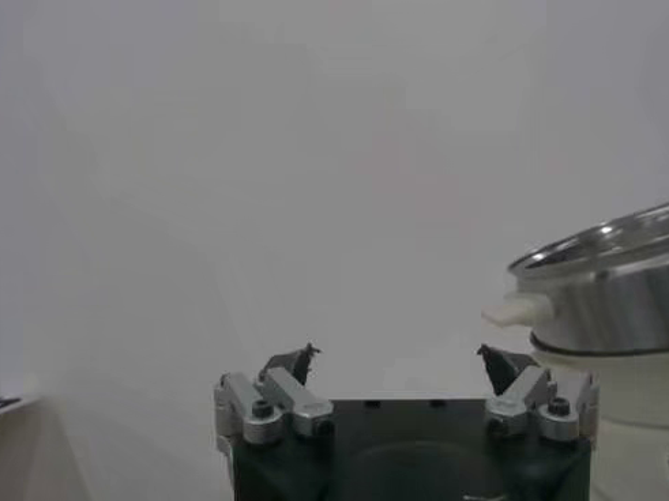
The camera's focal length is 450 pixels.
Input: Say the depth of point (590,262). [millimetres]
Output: approximately 286 mm
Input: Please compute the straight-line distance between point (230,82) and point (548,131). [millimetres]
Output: approximately 510 mm
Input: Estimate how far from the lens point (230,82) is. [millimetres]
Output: approximately 679 mm
